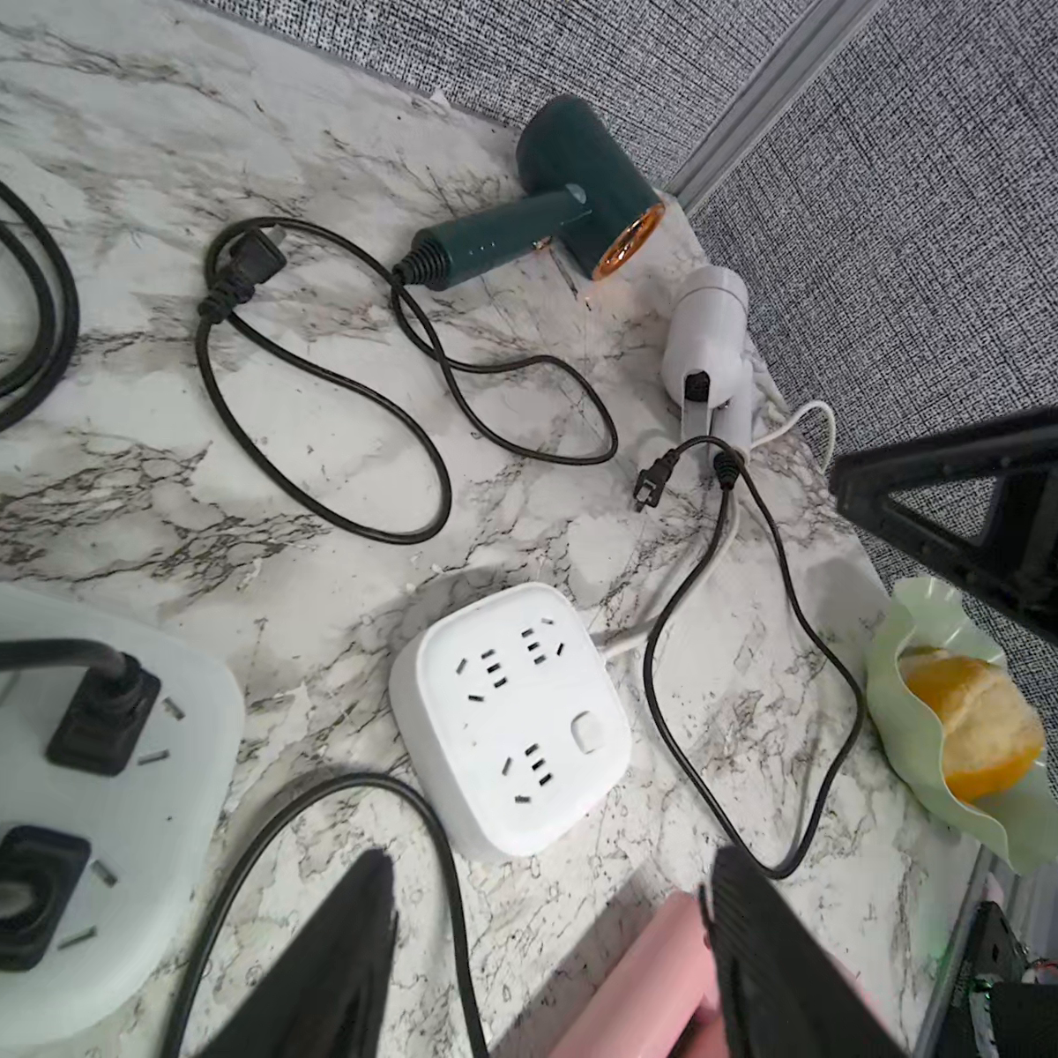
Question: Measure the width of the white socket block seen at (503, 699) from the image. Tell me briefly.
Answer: Around 9.7 cm, I'd say.

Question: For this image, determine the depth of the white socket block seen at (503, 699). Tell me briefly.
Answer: It's roughly 24.5 cm from the lens.

